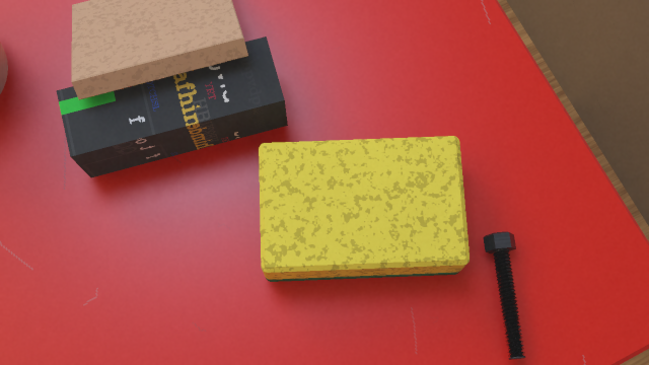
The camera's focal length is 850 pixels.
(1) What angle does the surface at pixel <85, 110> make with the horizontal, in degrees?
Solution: 0°
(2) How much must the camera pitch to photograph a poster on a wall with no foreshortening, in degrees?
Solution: 75°
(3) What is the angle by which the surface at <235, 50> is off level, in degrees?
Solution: 55°
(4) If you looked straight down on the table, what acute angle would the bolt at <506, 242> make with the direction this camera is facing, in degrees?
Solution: 6°
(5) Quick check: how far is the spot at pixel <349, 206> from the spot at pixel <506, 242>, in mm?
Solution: 75 mm
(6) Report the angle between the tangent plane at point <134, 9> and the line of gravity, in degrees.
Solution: 55°
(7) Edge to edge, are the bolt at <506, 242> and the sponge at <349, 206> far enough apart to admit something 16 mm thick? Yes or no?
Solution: no
